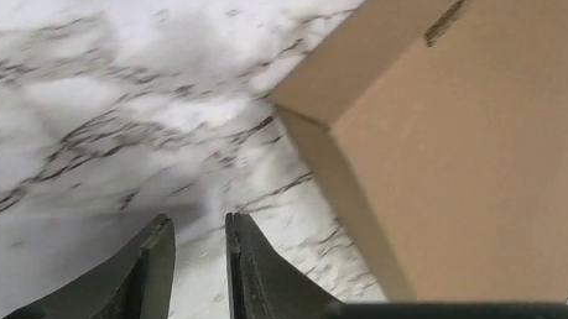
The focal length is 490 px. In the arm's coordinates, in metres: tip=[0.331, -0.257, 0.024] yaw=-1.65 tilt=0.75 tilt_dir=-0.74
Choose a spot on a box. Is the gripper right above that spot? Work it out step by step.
Box: pixel (448, 119)
Spot straight below the gripper: (188, 214)
Error right in the picture ≈ 0.078 m
Error up in the picture ≈ 0.029 m
Picture right, in the arm's axes = (cos(yaw), sin(yaw)) = (cos(-1.65), sin(-1.65)) = (-0.079, -0.997)
Picture up, in the arm's axes = (-sin(yaw), cos(yaw)) = (0.997, -0.079)
Move = error right · picture right + error up · picture up = 0.078 · (-0.079, -0.997) + 0.029 · (0.997, -0.079) = (0.023, -0.080) m
Goal = tip + move = (0.331, -0.257) + (0.023, -0.080) = (0.354, -0.337) m
Length of the move = √(0.023² + (-0.080)²) = 0.083 m
Lined up (within 0.02 m)? 0.083 ≥ 0.02, so no
